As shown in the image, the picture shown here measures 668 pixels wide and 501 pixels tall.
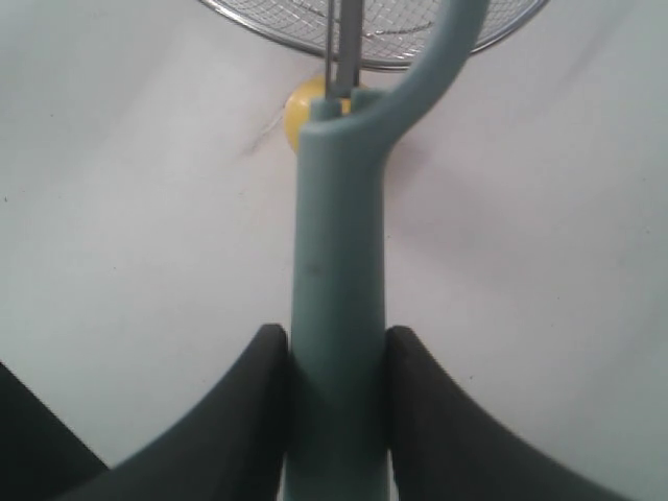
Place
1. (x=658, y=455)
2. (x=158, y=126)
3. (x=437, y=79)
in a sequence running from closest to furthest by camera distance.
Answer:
(x=437, y=79)
(x=658, y=455)
(x=158, y=126)

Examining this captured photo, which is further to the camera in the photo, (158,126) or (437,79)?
(158,126)

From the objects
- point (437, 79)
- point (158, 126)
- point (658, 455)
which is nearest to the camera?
point (437, 79)

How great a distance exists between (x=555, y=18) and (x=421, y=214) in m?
0.150

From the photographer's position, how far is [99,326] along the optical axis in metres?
0.347

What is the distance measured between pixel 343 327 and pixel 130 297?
283mm

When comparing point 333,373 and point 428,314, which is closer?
point 333,373

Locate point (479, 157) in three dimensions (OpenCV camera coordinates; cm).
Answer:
(9.3, -4.5, 32.8)

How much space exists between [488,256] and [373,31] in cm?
16.3

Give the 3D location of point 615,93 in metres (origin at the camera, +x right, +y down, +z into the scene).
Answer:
(0.174, -0.083, 0.321)

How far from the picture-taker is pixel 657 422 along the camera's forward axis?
0.303 metres

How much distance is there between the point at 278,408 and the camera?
0.099 metres

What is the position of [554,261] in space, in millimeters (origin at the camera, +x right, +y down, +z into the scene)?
(136, 21, 318)

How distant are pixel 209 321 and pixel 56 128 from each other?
17.4 centimetres

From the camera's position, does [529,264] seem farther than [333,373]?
Yes

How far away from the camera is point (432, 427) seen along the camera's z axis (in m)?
0.077

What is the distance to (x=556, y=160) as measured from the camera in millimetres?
322

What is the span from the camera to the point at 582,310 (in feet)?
1.028

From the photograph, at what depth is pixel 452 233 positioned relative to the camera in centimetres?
32.6

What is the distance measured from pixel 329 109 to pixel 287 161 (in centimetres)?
24.3

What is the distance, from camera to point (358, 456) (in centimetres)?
10.1

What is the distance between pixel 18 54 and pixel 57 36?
33mm

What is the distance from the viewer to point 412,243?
1.078 feet
